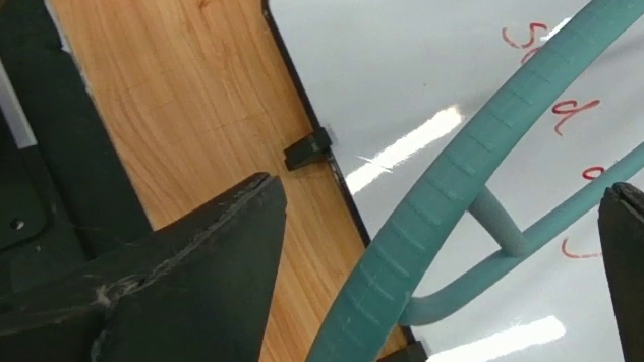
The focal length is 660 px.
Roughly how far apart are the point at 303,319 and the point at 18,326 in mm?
372

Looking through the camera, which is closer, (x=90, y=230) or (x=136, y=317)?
(x=136, y=317)

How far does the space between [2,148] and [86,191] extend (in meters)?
0.051

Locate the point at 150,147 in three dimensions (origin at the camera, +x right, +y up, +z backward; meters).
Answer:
(-0.106, 0.022, -0.442)

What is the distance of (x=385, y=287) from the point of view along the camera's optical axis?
4.73 inches

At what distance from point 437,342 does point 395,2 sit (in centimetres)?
21.7

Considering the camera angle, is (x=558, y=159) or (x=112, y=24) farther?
(x=112, y=24)

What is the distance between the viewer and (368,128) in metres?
0.424

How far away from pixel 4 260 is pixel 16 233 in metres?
0.016

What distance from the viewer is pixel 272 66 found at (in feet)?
1.545

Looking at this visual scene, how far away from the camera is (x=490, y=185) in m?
0.398

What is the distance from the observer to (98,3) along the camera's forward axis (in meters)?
0.457

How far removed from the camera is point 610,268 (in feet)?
0.435

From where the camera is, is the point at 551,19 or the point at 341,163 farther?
the point at 341,163

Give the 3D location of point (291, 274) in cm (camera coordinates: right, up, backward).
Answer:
(-1.7, -5.9, -44.2)

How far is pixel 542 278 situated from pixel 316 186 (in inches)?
6.38

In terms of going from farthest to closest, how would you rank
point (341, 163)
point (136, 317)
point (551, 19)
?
point (341, 163) > point (551, 19) > point (136, 317)

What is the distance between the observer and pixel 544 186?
0.387 m

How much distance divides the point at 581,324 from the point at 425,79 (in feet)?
0.586

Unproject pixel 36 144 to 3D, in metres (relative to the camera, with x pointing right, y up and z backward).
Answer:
(-0.166, 0.023, -0.426)

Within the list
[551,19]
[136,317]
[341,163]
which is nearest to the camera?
[136,317]

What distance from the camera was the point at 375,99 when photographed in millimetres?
422

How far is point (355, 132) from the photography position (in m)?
0.427
